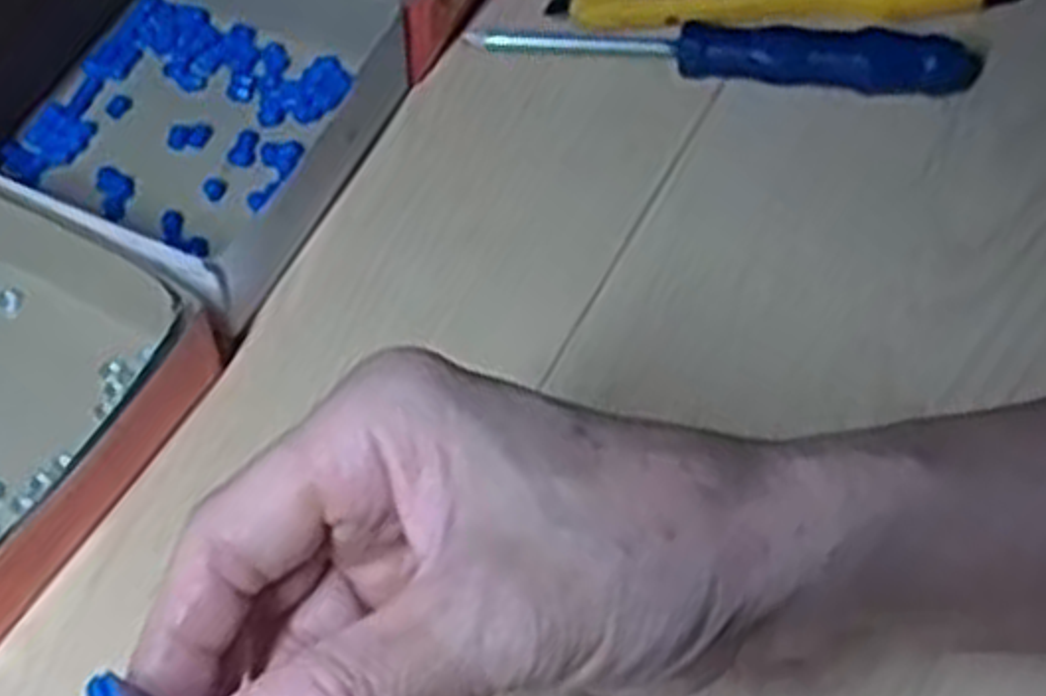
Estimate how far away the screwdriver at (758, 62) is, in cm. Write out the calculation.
Edge pixels: (474, 46), (983, 62)
Actual span parallel to the image plane: about 16.4 cm
Apparent span = sqrt((983 - 474)^2 + (62 - 46)^2) = 509 px
Focal length: about 1480 px
Depth = focal length * actual span / apparent span = 1480 * 16.4 / 509 = 47.7 cm
